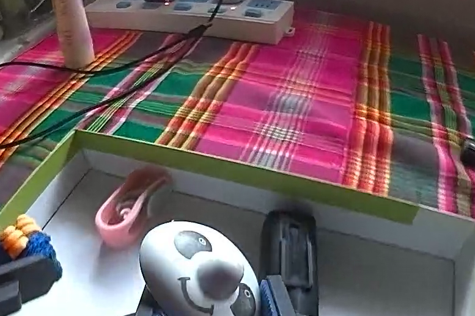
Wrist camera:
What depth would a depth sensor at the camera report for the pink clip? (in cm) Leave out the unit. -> 19.7
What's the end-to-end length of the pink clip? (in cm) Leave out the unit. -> 5.2
